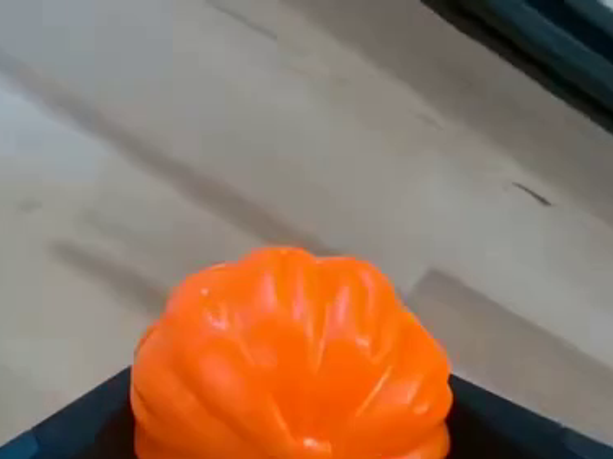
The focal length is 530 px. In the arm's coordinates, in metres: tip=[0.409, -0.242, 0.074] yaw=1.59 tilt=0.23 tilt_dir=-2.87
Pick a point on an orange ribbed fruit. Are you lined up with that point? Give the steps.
Orange ribbed fruit: at (292, 399)
Going straight down, the gripper lands at: (285, 386)
Offset right in the image ≈ -0.001 m
Offset up in the image ≈ 0.008 m (as if seen from straight overhead; perspective puts the point's pixel below the landing spot)
Image right, in the arm's axes = (cos(yaw), sin(yaw)) = (cos(1.59), sin(1.59)) = (-0.019, 1.000)
Image up, in the arm's axes = (-sin(yaw), cos(yaw)) = (-1.000, -0.019)
Move = offset right × image right + offset up × image up = -0.001 × (-0.019, 1.000) + 0.008 × (-1.000, -0.019) = (-0.008, -0.001) m
New position = tip + move = (0.409, -0.242) + (-0.008, -0.001) = (0.401, -0.243) m
Length of the move = √((-0.008)² + (-0.001)²) = 0.008 m
Lined up (within 0.02 m)? 0.008 < 0.02, so yes
